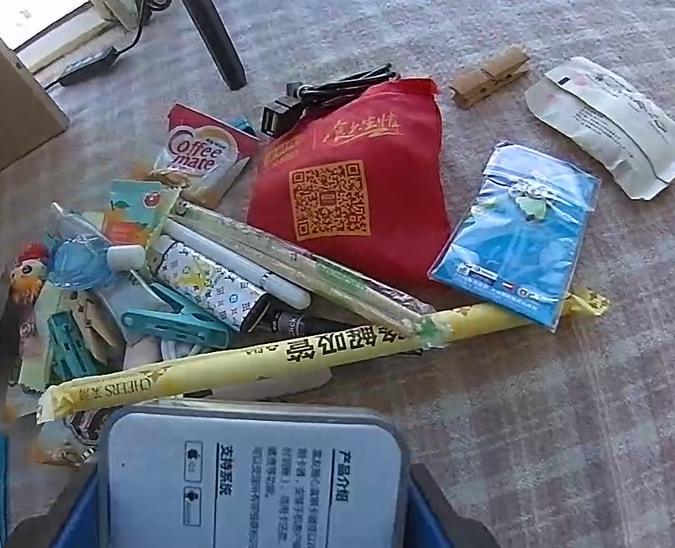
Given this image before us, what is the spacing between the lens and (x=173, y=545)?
3.61 inches

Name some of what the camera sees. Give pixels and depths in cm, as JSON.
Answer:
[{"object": "long yellow stick", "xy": [291, 357], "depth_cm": 19.2}, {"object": "packet", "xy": [205, 150], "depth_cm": 29.6}, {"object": "red pouch", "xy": [348, 188], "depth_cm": 22.6}, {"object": "checked cloth", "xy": [655, 366], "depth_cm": 20.0}, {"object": "flat grey box", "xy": [249, 543], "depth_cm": 9.3}]

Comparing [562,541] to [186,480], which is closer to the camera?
[186,480]

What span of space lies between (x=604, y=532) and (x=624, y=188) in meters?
0.168

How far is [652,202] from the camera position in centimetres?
23.3

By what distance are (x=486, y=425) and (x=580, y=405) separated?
0.046 m

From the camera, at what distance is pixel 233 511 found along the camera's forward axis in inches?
3.72

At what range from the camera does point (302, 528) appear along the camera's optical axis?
94 mm

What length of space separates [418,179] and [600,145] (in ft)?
0.363

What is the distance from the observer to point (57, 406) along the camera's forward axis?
0.587 feet

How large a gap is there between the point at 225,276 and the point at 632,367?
20.1 centimetres

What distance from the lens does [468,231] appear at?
0.228 metres

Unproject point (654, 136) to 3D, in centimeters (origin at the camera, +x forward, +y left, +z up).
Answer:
(23.7, -18.4, 8.3)

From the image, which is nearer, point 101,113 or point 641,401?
point 641,401

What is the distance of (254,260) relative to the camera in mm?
240

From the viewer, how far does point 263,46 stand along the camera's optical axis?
352mm

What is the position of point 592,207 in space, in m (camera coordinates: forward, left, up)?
(0.230, -0.131, 0.037)

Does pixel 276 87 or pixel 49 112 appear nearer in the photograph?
pixel 276 87
